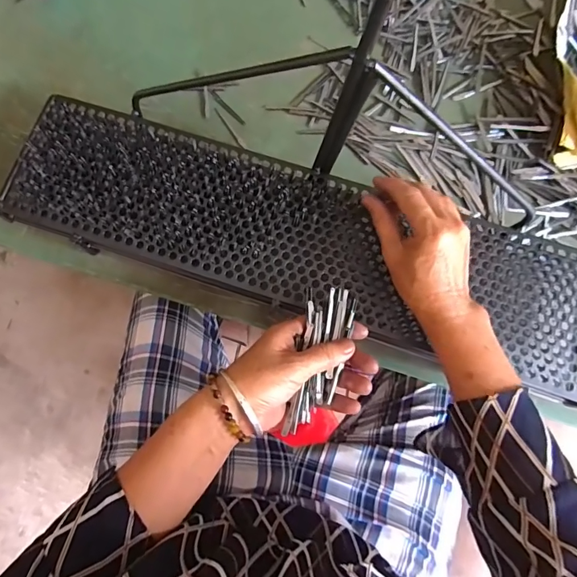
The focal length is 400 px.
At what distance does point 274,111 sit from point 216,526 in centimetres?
45.6

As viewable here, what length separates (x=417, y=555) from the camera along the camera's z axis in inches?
18.44

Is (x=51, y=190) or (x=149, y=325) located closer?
(x=51, y=190)

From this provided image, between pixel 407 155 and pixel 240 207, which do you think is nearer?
pixel 240 207

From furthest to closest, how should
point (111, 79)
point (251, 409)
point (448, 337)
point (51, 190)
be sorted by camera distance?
point (111, 79)
point (51, 190)
point (448, 337)
point (251, 409)

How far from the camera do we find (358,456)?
49.8 centimetres

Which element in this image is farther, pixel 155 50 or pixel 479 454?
pixel 155 50

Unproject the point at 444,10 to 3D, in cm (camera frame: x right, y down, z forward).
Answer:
(20.5, -37.2, 53.4)

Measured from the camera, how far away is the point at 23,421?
988mm

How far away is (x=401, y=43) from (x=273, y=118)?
0.199 m

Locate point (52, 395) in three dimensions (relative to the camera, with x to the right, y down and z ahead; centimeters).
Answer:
(-61.3, 27.5, 100.6)

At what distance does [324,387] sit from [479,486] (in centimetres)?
13.1

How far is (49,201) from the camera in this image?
1.251ft

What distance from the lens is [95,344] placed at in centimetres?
104.4

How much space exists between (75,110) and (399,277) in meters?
0.371

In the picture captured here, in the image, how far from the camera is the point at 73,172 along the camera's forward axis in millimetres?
385

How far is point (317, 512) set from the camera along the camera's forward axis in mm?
435

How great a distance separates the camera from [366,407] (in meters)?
0.564

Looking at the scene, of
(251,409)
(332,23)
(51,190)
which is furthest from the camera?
(332,23)

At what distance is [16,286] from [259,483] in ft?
2.962

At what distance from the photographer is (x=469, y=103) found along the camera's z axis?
521mm

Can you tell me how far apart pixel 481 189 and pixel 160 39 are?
450 mm

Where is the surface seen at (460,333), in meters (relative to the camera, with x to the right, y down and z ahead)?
(0.136, 0.034, 0.346)
